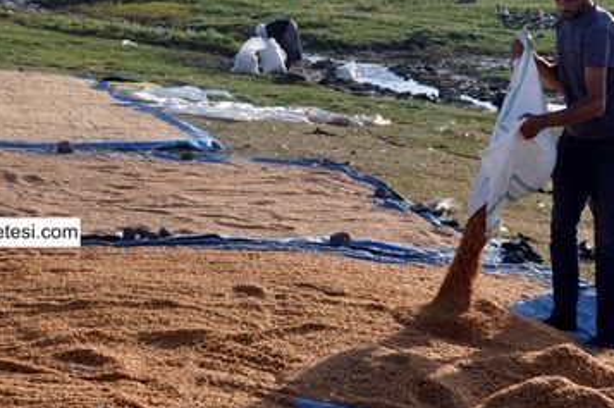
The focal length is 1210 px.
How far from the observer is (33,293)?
243 inches

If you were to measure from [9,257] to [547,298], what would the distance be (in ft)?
10.0

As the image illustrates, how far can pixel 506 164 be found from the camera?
19.8 ft

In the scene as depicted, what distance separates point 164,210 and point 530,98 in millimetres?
3315

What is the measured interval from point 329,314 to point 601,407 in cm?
181

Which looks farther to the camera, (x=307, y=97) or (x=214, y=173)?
(x=307, y=97)

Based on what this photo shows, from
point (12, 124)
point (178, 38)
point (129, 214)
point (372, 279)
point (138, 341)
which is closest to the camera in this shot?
point (138, 341)

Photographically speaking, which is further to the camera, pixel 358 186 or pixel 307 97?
pixel 307 97

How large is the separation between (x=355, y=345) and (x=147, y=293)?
4.00 feet

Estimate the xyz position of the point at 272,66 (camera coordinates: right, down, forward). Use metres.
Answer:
(-0.50, -2.02, 17.73)

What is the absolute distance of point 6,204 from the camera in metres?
8.35

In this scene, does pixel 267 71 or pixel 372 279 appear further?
pixel 267 71

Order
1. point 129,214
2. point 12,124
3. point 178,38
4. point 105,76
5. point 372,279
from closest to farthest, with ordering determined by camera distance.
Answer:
point 372,279, point 129,214, point 12,124, point 105,76, point 178,38

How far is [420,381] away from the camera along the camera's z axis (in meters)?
5.16

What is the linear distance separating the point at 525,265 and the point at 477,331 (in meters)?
1.76

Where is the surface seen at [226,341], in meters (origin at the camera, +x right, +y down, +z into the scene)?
(-0.37, 0.63, 5.56)

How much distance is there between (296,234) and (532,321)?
7.16ft

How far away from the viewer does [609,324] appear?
6007 mm

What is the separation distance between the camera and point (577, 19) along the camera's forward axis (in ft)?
19.0

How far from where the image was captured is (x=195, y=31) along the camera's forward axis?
73.5 feet

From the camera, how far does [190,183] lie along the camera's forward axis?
31.0ft

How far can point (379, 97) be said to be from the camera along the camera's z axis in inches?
634

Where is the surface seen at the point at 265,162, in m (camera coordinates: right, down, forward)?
(-0.35, -0.35, 10.29)
